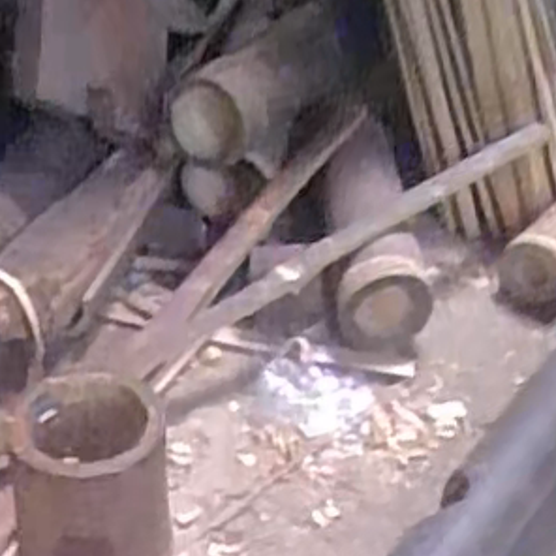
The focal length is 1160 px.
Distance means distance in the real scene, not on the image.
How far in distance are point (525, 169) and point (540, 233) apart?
130 millimetres

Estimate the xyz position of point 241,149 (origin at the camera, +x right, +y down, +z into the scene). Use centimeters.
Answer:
(-2.7, -9.6, 90.3)

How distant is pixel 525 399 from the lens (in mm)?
777

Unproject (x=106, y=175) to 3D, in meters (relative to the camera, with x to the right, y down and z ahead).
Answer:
(-0.138, -0.081, 0.962)

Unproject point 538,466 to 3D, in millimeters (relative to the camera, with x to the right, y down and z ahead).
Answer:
(160, 115, 699)

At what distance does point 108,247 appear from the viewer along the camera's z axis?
2.836ft

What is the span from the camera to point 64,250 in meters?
0.829

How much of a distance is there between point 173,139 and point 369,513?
339 millimetres

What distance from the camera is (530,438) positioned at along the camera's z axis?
0.720 meters

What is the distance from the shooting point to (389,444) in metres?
0.810

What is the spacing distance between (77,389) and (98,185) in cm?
30.7

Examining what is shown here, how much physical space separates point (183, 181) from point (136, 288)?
9.0 cm

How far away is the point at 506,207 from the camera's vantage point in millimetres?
1049

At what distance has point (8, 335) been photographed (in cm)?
81.2

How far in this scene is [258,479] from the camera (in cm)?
75.9

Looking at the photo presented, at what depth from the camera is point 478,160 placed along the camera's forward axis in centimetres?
93.2
